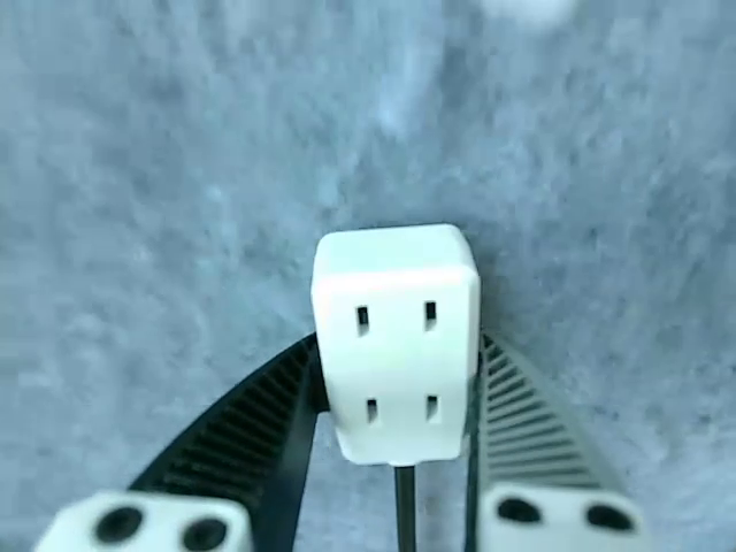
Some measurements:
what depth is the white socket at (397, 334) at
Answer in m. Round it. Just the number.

0.10

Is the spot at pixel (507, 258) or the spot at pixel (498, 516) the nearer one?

spot at pixel (498, 516)

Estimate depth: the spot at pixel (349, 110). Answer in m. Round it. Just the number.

0.10

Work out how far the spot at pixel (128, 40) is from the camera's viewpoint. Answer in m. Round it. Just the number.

0.10

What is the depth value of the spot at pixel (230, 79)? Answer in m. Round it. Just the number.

0.10

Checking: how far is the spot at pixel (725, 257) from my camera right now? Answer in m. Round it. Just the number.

0.12

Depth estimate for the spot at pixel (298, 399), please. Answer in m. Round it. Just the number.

0.10

